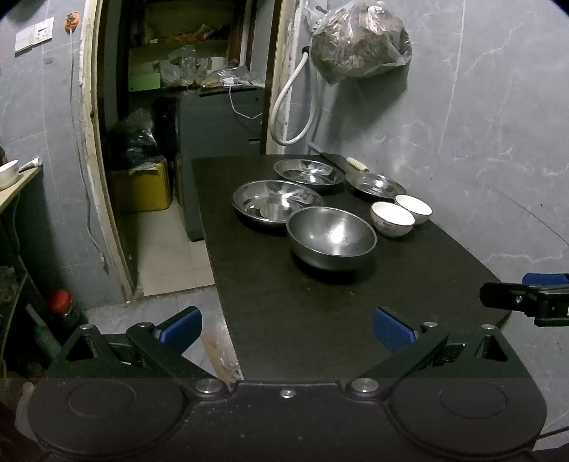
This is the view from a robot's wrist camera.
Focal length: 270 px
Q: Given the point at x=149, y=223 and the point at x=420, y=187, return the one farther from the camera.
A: point at x=149, y=223
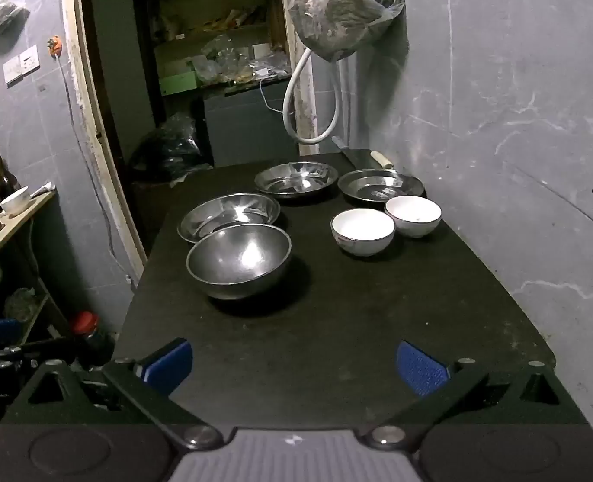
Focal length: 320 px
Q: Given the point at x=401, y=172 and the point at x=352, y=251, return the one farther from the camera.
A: point at x=401, y=172
